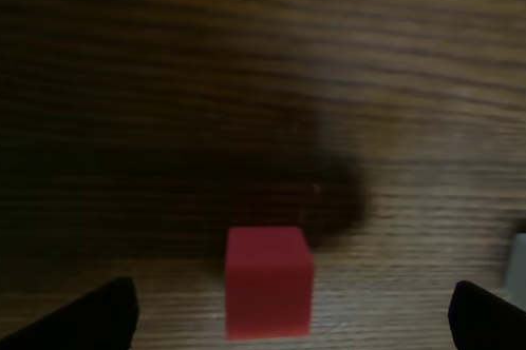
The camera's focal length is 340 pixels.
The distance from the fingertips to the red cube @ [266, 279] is 1.0 centimetres.
